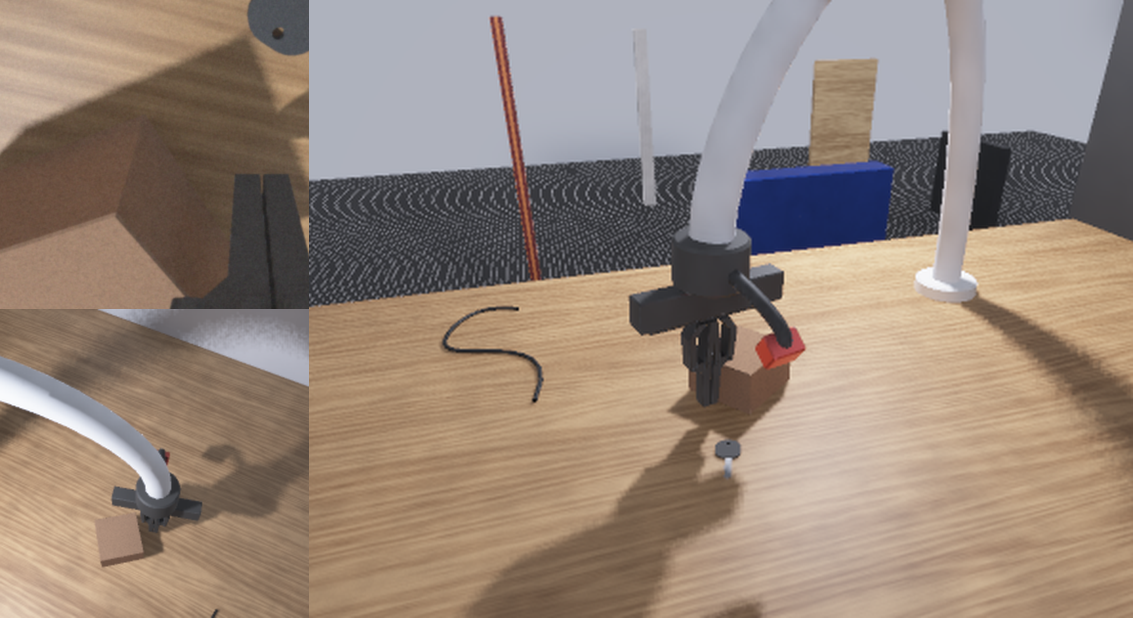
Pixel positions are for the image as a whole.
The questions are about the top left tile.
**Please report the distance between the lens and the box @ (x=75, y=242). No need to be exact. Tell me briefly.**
From where the picture was taken, the box @ (x=75, y=242) is about 12 centimeters away.

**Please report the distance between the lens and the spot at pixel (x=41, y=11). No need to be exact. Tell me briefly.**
From where the picture was taken, the spot at pixel (x=41, y=11) is about 13 centimeters away.

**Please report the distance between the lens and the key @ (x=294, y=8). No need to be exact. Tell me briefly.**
From where the picture was taken, the key @ (x=294, y=8) is about 11 centimeters away.

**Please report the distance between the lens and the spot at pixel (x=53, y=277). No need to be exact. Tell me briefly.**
From where the picture was taken, the spot at pixel (x=53, y=277) is about 13 centimeters away.

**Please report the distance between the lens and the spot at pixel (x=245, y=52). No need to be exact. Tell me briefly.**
From where the picture was taken, the spot at pixel (x=245, y=52) is about 13 centimeters away.

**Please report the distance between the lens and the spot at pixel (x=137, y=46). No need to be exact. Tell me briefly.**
From where the picture was taken, the spot at pixel (x=137, y=46) is about 13 centimeters away.

